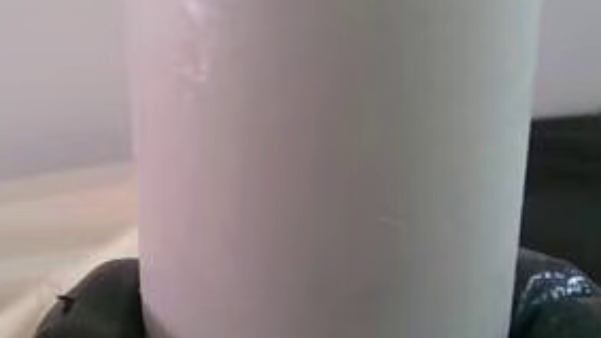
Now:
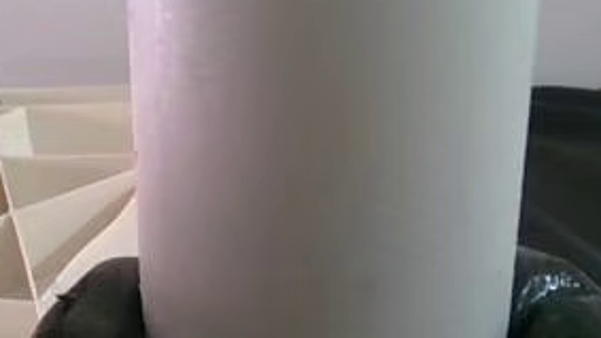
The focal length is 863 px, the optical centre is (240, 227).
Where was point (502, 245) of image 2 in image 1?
on the gripper
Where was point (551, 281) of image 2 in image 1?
on the gripper
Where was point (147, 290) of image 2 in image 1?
on the gripper
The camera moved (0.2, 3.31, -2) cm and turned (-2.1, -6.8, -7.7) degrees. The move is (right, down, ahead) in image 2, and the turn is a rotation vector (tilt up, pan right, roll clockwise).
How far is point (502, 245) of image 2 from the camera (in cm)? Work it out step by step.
Match in image 1: it moves with the camera, so can't triangulate
Estimated depth ≈ 7.2 cm
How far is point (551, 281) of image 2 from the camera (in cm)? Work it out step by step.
Match in image 1: it moves with the camera, so can't triangulate
Estimated depth ≈ 7.8 cm
